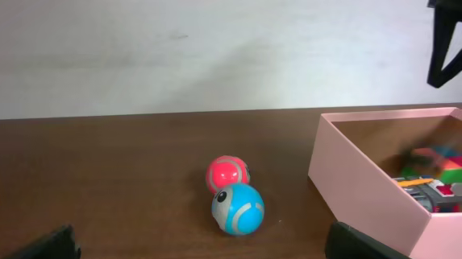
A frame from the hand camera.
**Question:** How broad is the blue ball located at x=237, y=206?
**Answer:** 5.6 cm

